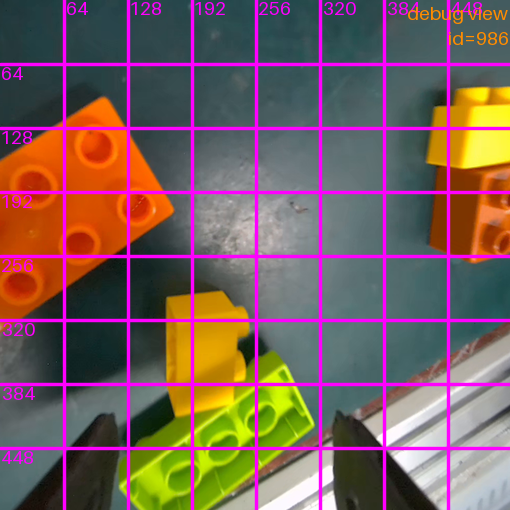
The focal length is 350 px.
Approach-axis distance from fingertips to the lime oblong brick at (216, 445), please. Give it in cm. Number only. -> 1.2
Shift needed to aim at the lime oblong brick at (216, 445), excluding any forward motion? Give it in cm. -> left by 0.4 and down by 2.1
